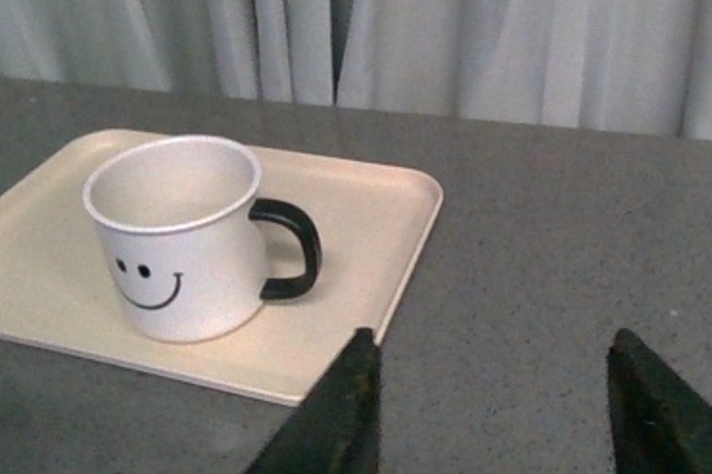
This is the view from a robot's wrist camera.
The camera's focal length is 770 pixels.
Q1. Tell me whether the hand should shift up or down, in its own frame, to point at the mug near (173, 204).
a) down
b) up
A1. a

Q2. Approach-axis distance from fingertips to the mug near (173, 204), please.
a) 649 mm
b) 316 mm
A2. b

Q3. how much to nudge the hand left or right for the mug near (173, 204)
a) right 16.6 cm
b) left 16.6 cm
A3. b

